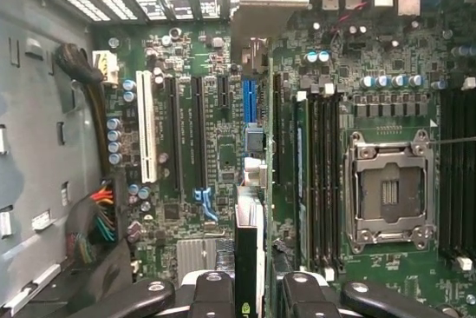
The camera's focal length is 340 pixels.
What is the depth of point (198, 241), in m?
0.279
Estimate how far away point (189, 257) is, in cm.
27.9
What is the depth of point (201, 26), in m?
0.272
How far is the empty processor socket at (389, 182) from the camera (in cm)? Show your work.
Actual size ~ 8.3 cm
Edges: (388, 143), (391, 241)
Size in the image = sqrt((391 - 388)**2 + (241 - 143)**2) = 98 px
Depth = focal length * actual size / size in the image = 340 * 8.3 / 98 = 28.8 cm
